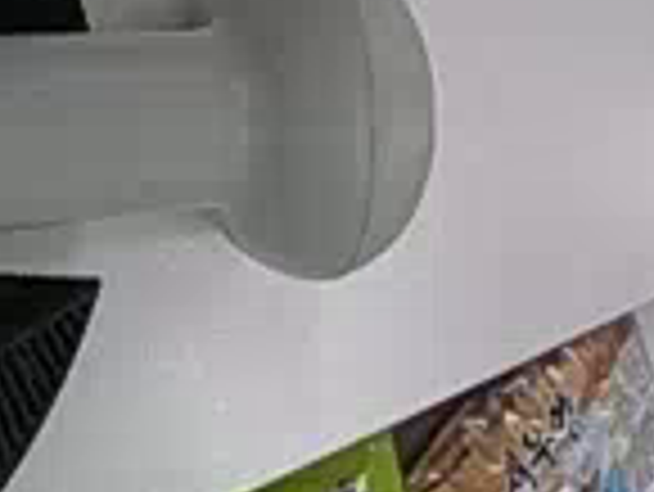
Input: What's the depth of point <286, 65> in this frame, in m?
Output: 0.192 m
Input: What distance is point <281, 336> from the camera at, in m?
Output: 0.259 m
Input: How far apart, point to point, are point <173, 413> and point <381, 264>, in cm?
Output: 7.6 cm
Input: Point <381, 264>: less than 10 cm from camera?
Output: no
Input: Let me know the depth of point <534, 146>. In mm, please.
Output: 328 mm
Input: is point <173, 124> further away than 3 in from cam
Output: yes
